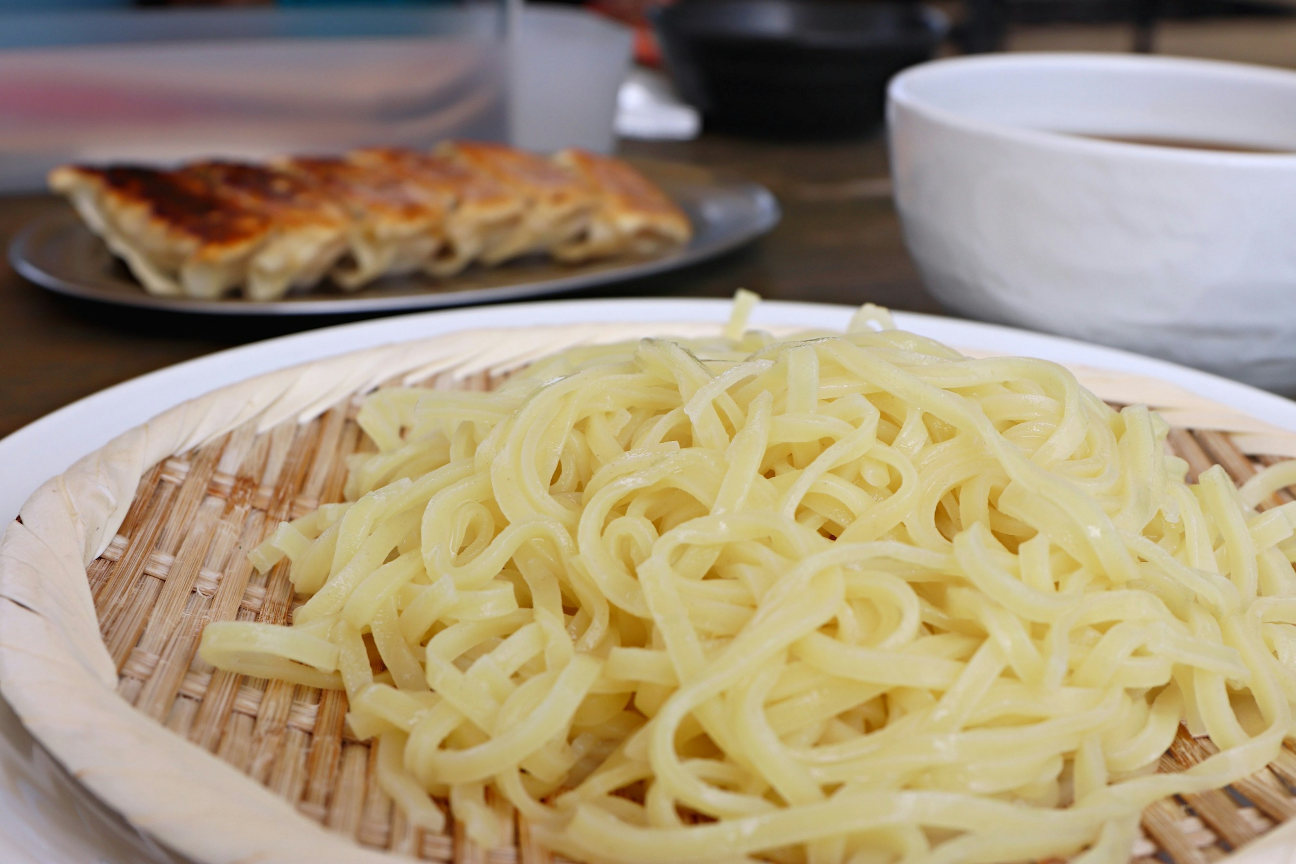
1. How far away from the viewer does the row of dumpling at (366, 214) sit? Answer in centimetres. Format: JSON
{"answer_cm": 45.3}
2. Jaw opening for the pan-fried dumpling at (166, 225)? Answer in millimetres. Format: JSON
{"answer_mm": 32}
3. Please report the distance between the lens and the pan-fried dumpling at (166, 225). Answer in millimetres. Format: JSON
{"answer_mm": 438}
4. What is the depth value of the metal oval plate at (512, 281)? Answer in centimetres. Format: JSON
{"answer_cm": 46.0}
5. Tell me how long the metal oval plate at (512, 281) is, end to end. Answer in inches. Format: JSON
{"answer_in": 8.5}
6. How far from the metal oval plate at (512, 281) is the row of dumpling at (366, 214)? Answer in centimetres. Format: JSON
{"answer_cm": 4.5}
